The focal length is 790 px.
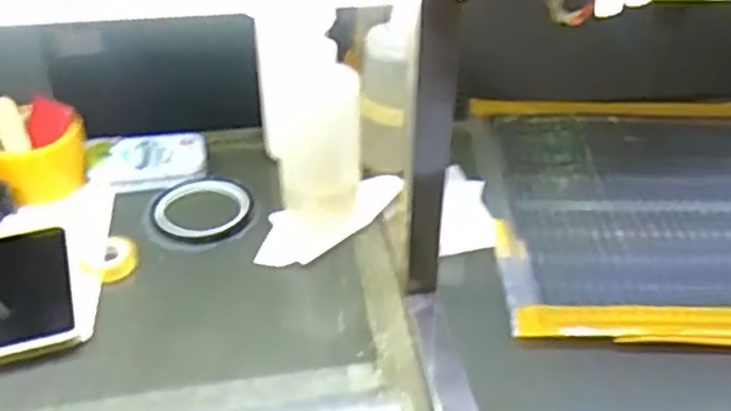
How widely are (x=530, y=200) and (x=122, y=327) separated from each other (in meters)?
0.394

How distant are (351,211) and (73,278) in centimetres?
24.8

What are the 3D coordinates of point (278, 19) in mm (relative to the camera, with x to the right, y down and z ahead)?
(-80, -172, 743)

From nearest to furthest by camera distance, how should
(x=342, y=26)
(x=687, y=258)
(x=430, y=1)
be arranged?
(x=430, y=1) < (x=687, y=258) < (x=342, y=26)

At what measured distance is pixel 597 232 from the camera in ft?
2.406

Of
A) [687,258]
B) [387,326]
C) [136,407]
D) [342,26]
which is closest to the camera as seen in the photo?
[136,407]

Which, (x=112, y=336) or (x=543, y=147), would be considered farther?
(x=543, y=147)

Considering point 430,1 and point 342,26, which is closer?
point 430,1

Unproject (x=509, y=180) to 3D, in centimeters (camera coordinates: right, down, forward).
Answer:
(14.6, -2.5, 80.1)

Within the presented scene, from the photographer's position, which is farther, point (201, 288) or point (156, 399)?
point (201, 288)

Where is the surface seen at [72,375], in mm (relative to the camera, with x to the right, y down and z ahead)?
(-220, 128, 599)

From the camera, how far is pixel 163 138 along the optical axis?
2.650 ft

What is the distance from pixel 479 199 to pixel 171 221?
0.962ft

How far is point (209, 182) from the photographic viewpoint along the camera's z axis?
0.770 m

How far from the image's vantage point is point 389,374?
0.605 metres

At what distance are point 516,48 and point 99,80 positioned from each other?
91.7 centimetres

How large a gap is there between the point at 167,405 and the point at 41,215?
26.1cm

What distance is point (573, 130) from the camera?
2.858 ft

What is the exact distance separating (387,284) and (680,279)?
0.258m

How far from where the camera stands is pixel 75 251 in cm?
69.5

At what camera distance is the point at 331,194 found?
2.381 feet

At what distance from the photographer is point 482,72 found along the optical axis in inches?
71.10

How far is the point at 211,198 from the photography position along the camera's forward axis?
2.455 ft
